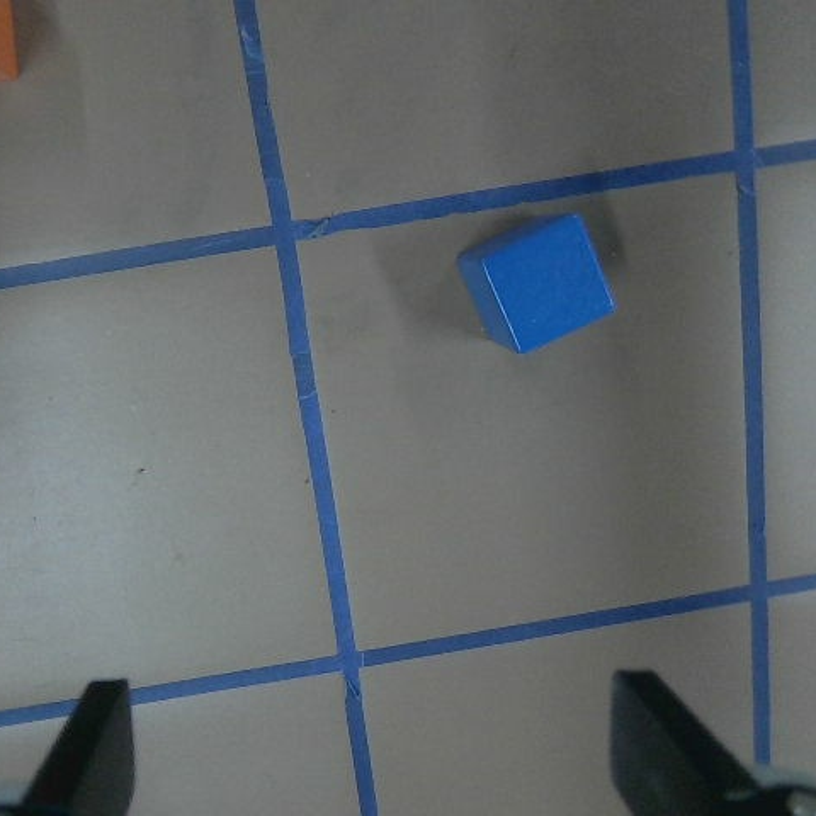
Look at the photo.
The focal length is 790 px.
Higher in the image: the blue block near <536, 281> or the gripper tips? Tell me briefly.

In the image, the blue block near <536, 281> appears higher than the gripper tips.

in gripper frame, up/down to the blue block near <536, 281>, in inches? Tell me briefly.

About 3.6 inches up.

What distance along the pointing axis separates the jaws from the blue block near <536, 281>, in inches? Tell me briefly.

8.2 inches from the fingertips.

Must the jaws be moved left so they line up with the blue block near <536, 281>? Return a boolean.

False

